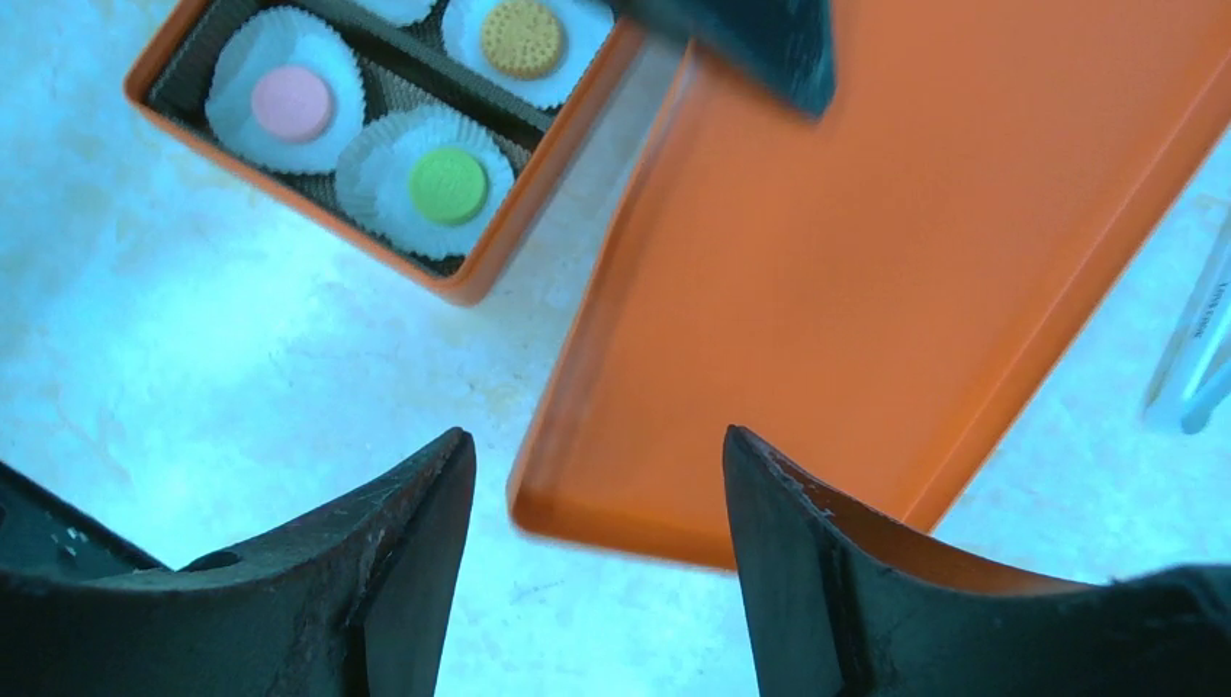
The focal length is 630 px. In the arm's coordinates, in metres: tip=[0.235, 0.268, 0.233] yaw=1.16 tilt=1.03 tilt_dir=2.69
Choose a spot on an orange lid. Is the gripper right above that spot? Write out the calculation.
Orange lid: at (861, 262)
Where the gripper would land: (588, 444)
Offset right in the image ~ 0.098 m
Offset up in the image ~ 0.065 m
Image right, in the arm's axes = (cos(yaw), sin(yaw)) = (cos(1.16), sin(1.16)) = (0.399, 0.917)
Image up, in the arm's axes = (-sin(yaw), cos(yaw)) = (-0.917, 0.399)
Move = offset right * image right + offset up * image up = 0.098 * (0.399, 0.917) + 0.065 * (-0.917, 0.399) = (-0.021, 0.116) m
Target = tip + move = (0.235, 0.268) + (-0.021, 0.116) = (0.214, 0.384) m
Distance to move = sqrt((-0.021)**2 + 0.116**2) = 0.118 m
Lined up (within 0.02 m)? 0.118 >= 0.02, so no
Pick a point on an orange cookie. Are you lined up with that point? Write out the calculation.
Orange cookie: at (523, 32)
Where the gripper would land: (588, 444)
Offset right in the image ~ -0.038 m
Offset up in the image ~ 0.244 m
Image right, in the arm's axes = (cos(yaw), sin(yaw)) = (cos(1.16), sin(1.16)) = (0.399, 0.917)
Image up, in the arm's axes = (-sin(yaw), cos(yaw)) = (-0.917, 0.399)
Move = offset right * image right + offset up * image up = -0.038 * (0.399, 0.917) + 0.244 * (-0.917, 0.399) = (-0.239, 0.063) m
Target = tip + move = (0.235, 0.268) + (-0.239, 0.063) = (-0.004, 0.331) m
Distance to move = sqrt((-0.239)**2 + 0.063**2) = 0.247 m
Lined up (within 0.02 m)? 0.247 >= 0.02, so no
